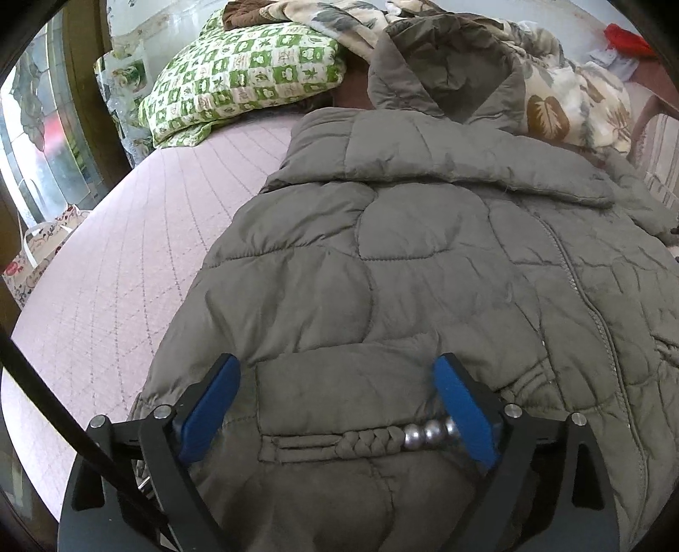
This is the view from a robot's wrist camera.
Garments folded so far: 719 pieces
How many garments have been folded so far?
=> 719 pieces
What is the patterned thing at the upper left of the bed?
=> It looks like a green and white checked pillow.
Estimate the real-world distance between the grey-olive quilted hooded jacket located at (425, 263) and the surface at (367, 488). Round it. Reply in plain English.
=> Looks like 4 in.
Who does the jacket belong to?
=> I can't tell who owns it from the photo.
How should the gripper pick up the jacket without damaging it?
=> Pinch a thick fold of the padded fabric gently and lift slowly, keeping clear of the zipper and beads.
